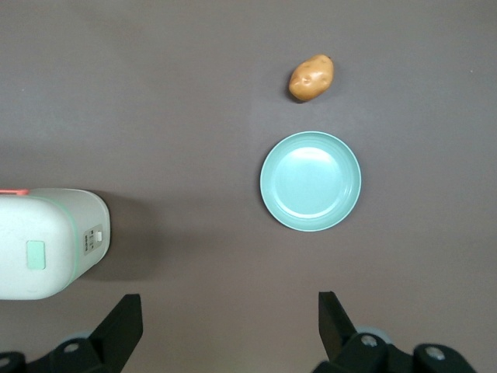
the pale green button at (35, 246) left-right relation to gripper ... left
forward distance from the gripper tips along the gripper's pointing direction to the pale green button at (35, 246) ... 27.9 cm
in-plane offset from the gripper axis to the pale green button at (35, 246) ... left: 31.6 cm, down: 7.3 cm
